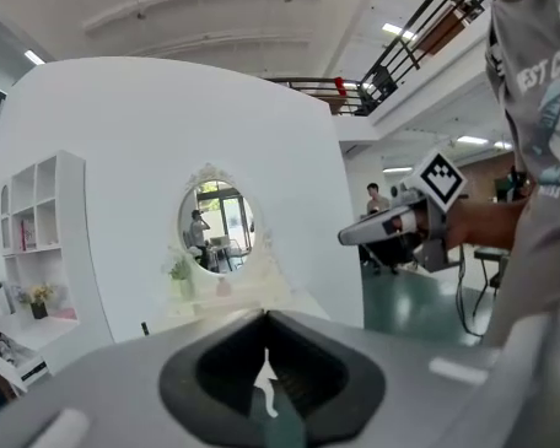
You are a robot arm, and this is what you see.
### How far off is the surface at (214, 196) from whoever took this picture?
About 42.7 inches.

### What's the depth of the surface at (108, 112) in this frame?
About 36.4 inches.

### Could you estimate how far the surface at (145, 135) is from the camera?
About 38.7 inches.

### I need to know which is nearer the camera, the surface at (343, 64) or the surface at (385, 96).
The surface at (385, 96).

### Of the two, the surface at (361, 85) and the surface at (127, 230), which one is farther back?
The surface at (361, 85).

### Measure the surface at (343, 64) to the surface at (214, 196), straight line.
About 197.6 inches.

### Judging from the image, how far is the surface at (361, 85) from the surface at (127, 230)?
About 171.1 inches.

